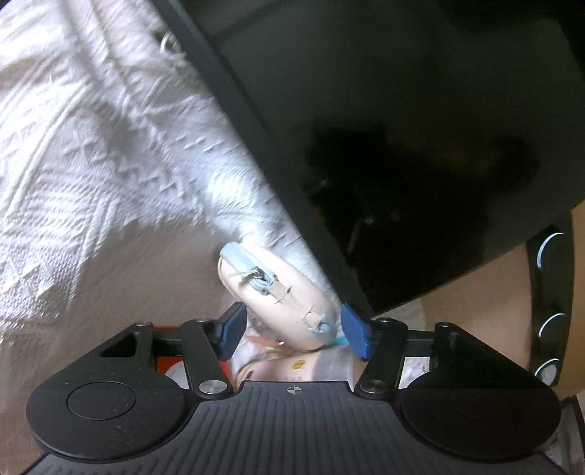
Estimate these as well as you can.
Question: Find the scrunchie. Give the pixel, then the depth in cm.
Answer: There isn't a scrunchie in this view.

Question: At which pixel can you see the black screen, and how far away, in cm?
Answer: x=402, y=110, 14.2 cm

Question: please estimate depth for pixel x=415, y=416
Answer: Pixel x=415, y=416 sits about 4.9 cm away.

